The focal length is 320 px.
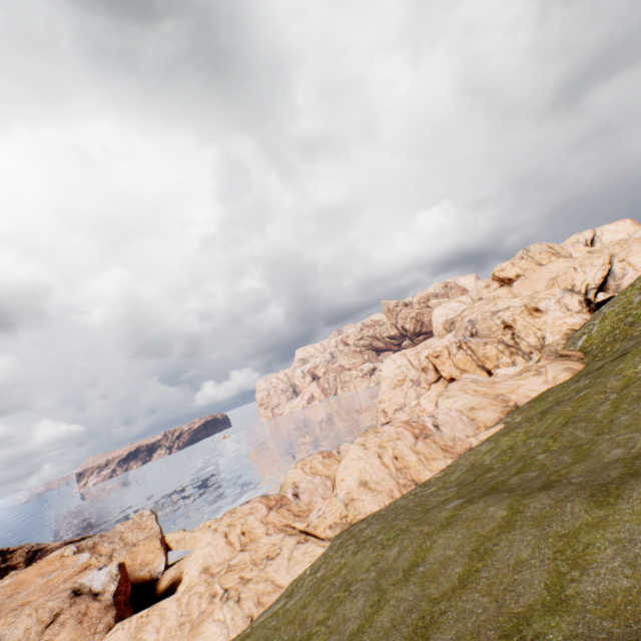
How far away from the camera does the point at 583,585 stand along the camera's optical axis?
741 centimetres

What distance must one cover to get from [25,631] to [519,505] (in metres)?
43.5

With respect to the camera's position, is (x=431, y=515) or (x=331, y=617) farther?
(x=431, y=515)

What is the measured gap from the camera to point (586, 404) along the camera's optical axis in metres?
21.2

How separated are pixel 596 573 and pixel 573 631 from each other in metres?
1.73

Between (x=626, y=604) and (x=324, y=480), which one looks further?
(x=324, y=480)

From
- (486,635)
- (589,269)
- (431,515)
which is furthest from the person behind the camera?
(589,269)

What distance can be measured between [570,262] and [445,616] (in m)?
73.4

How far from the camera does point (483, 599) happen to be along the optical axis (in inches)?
344

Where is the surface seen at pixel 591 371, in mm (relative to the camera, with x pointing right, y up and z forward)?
(24593, -4591, 29094)

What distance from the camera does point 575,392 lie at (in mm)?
25203

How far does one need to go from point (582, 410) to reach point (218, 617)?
1017 inches

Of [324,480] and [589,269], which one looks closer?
[324,480]

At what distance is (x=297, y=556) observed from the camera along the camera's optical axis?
2195cm

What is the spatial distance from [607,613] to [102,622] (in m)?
38.9

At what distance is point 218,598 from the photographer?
20.1 metres

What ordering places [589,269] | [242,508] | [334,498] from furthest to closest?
1. [589,269]
2. [242,508]
3. [334,498]

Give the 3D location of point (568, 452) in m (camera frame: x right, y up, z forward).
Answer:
(12.51, -6.65, 16.17)

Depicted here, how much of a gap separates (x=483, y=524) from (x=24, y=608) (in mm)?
45204

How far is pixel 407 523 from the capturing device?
16.9m

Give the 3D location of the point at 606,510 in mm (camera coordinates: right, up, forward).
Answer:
(8197, -5441, 9188)

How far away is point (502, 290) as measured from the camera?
76.1 metres

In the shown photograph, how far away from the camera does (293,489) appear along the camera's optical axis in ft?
119
